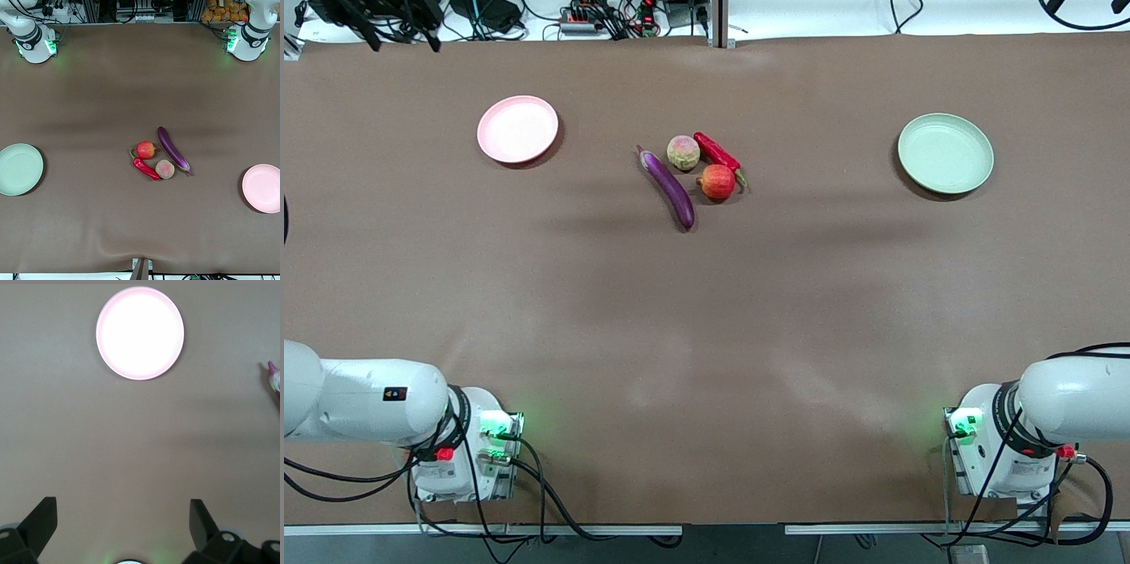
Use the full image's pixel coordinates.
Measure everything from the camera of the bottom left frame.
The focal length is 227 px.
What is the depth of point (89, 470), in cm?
61.9
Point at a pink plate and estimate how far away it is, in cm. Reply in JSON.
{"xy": [140, 332], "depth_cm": 52.5}
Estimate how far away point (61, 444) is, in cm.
60.7
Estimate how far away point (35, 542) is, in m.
0.12
